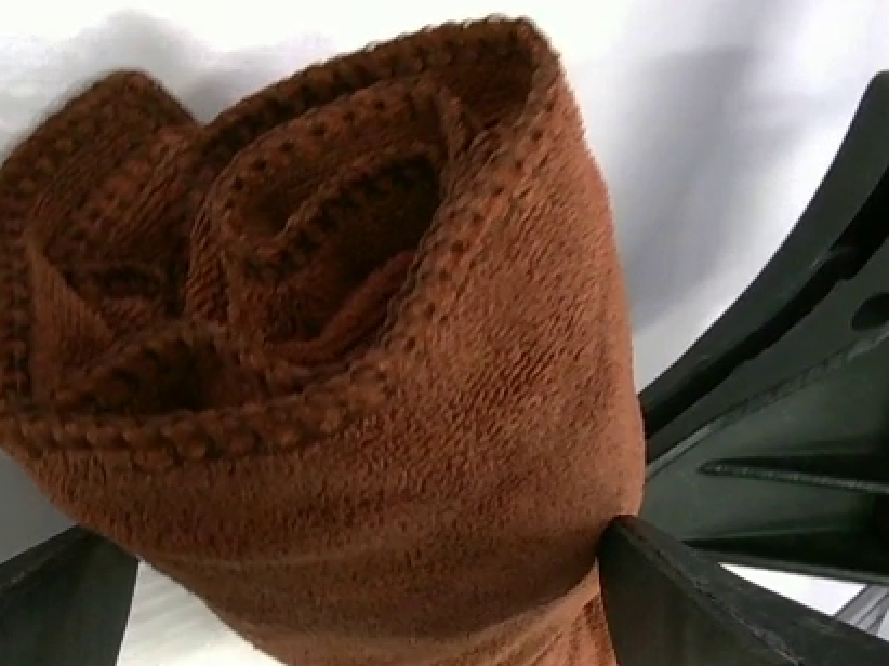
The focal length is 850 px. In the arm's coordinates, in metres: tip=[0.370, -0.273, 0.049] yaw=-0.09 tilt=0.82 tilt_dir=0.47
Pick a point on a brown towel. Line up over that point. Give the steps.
Brown towel: at (234, 375)
Going straight down, the gripper lands at: (364, 528)
Error right in the picture ≈ -0.033 m
Error up in the picture ≈ 0.046 m
Picture right, in the arm's axes = (cos(yaw), sin(yaw)) = (cos(-0.09), sin(-0.09)) = (0.996, -0.090)
Picture up, in the arm's axes = (-sin(yaw), cos(yaw)) = (0.090, 0.996)
Move = error right × picture right + error up × picture up = -0.033 × (0.996, -0.090) + 0.046 × (0.090, 0.996) = (-0.029, 0.049) m
Target = tip + move = (0.370, -0.273) + (-0.029, 0.049) = (0.341, -0.224) m
Distance to move = √((-0.029)² + 0.049²) = 0.057 m
Lined up before moving (within 0.02 m)? 0.057 ≥ 0.02, so no
